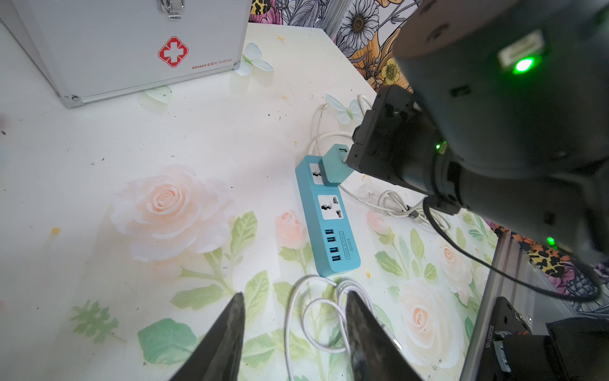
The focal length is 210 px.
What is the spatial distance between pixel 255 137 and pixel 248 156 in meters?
0.04

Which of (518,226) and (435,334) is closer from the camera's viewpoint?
(518,226)

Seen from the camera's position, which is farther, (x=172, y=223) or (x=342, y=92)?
(x=342, y=92)

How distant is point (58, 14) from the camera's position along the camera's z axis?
18.5cm

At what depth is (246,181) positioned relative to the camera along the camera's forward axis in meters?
0.30

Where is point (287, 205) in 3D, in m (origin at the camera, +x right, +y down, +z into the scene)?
(-0.015, 0.028, 0.308)

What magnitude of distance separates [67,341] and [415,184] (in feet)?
0.97

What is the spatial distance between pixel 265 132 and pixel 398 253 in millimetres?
291

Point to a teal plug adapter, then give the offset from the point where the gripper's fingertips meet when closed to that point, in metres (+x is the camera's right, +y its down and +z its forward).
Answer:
(335, 165), offset (0.050, -0.075, 0.196)

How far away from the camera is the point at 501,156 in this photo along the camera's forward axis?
7.6 centimetres

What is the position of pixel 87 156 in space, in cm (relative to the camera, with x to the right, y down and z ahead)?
(-22.9, -2.9, 23.2)

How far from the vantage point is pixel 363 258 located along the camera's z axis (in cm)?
31.9

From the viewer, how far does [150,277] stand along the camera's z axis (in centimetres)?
20.5

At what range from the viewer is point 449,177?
0.14 metres

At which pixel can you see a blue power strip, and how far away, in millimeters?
(309, 204), 303 millimeters

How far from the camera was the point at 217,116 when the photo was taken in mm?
330

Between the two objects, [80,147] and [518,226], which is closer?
[518,226]

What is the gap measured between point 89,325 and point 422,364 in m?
0.37

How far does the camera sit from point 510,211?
103 millimetres
